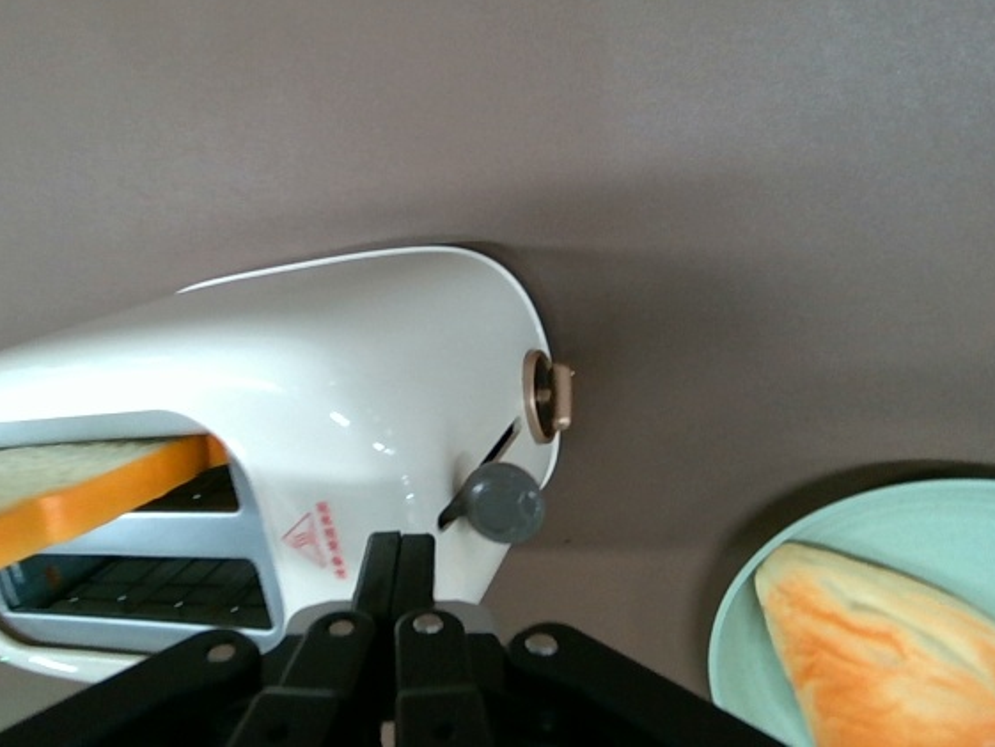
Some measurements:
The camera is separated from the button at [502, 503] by 0.19 metres.
